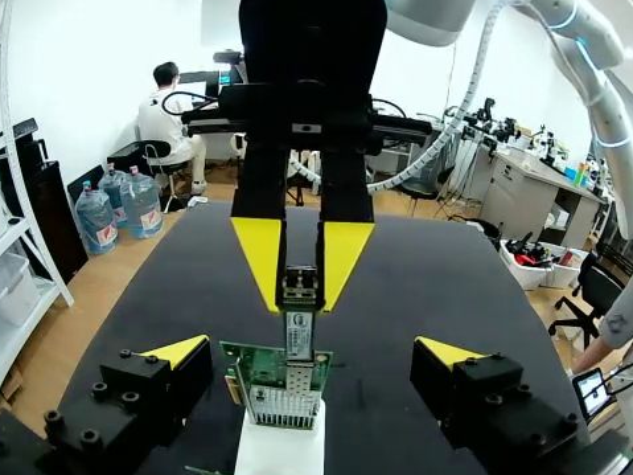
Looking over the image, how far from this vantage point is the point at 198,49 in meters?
2.35

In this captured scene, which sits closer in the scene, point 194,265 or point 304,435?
point 304,435

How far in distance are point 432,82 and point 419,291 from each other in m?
2.86

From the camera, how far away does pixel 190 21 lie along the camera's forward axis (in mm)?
2147

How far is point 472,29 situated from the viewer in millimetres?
2012

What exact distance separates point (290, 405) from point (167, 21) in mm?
3461

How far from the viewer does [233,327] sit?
33.0 cm

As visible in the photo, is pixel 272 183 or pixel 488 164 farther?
pixel 488 164

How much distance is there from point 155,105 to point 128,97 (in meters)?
0.78

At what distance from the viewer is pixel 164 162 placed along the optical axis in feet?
5.89

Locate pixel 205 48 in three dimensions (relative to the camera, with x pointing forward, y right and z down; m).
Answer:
(2.342, -1.196, -2.066)

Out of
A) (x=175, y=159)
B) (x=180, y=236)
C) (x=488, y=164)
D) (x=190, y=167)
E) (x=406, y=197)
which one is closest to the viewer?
(x=180, y=236)

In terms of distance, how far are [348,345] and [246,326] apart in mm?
131

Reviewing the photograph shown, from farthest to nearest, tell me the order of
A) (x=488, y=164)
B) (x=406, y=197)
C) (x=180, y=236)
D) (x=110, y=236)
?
(x=406, y=197) → (x=488, y=164) → (x=110, y=236) → (x=180, y=236)

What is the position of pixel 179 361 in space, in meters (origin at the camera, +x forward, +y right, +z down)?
(0.076, -0.045, 0.040)

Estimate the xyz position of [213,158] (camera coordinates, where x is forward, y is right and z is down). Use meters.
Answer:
(2.983, -1.192, -0.923)

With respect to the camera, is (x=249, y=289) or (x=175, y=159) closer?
(x=249, y=289)

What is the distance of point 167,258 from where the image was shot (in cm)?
42.6

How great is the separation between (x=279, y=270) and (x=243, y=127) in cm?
8.4

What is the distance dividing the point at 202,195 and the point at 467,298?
7.863 feet

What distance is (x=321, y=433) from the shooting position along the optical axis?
0.22 metres

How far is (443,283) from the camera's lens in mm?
429

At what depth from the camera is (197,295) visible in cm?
36.8
